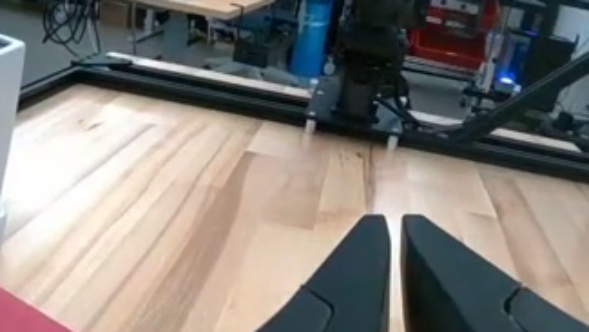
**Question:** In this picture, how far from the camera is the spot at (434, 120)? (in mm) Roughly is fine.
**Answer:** About 870 millimetres from the camera.

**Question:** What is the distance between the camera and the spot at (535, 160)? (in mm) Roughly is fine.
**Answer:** Approximately 757 millimetres.

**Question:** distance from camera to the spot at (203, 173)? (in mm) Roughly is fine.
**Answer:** I'd say 593 millimetres.

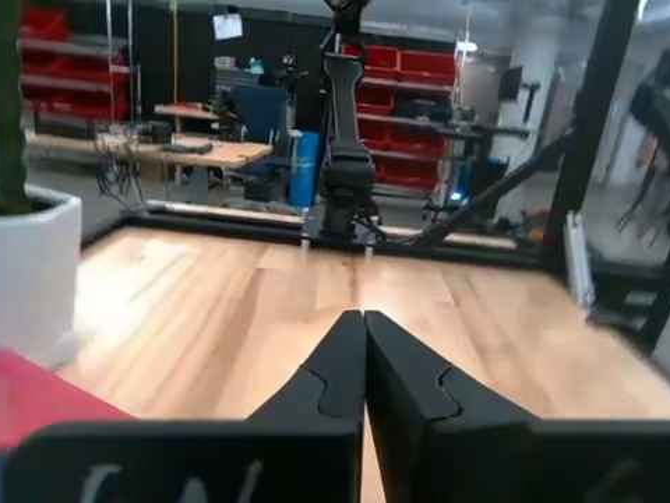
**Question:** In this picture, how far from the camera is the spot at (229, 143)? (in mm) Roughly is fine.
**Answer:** About 2591 millimetres from the camera.

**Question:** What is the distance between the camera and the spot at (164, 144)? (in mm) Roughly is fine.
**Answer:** Approximately 2183 millimetres.

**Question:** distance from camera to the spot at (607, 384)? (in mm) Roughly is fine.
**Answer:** I'd say 467 millimetres.

